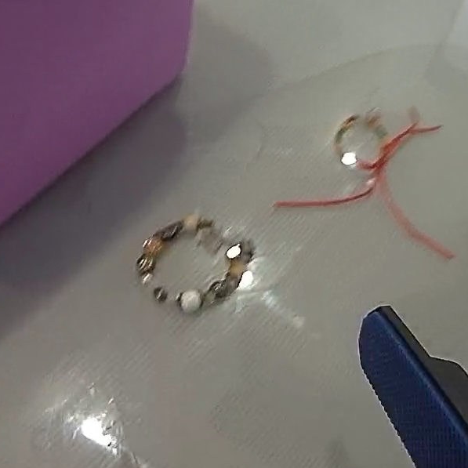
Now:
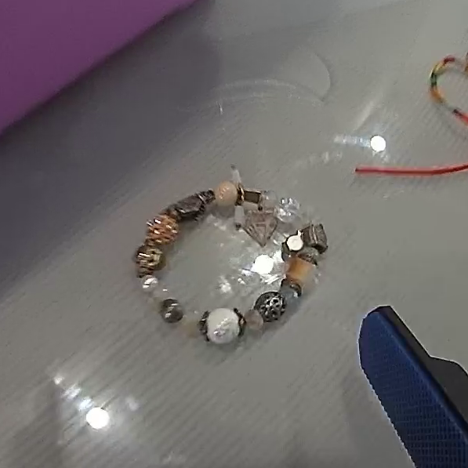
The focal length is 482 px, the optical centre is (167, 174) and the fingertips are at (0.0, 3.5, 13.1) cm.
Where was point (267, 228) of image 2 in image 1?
[216, 243]
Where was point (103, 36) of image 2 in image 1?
[108, 120]
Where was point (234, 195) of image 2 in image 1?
[196, 223]
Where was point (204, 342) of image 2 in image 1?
[179, 312]
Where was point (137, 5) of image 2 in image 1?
[129, 97]
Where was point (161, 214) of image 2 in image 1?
[152, 236]
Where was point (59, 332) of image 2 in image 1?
[78, 325]
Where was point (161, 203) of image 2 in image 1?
[151, 230]
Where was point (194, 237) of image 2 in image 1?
[172, 250]
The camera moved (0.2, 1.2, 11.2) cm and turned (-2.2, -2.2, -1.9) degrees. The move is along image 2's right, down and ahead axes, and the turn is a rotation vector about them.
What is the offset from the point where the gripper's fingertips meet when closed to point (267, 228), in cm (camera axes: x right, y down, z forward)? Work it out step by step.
In image 1: (216, 243)
Lens distortion: too large to triangulate
Depth ~ 17.2 cm
Right of the camera = (x - centre x) * depth / focal length = (267 - 167) * 17.2 / 482 = 3.6 cm
Down from the camera = (y - centre y) * depth / focal length = (228 - 174) * 17.2 / 482 = 1.9 cm
Offset = (right, down, depth) - fingertips = (3.6, 1.9, 17.2) - (0.0, 3.5, 13.1) = (3.6, -1.6, 4.1) cm
Would closing now pinch that exact spot? no
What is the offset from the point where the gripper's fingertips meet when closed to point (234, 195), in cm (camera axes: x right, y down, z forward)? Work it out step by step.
In image 1: (196, 223)
Lens distortion: too large to triangulate
Depth ~ 17.6 cm
Right of the camera = (x - centre x) * depth / focal length = (234 - 167) * 17.6 / 482 = 2.4 cm
Down from the camera = (y - centre y) * depth / focal length = (195 - 174) * 17.6 / 482 = 0.8 cm
Offset = (right, down, depth) - fingertips = (2.4, 0.8, 17.6) - (0.0, 3.5, 13.1) = (2.4, -2.7, 4.5) cm
Would closing now pinch that exact spot? no
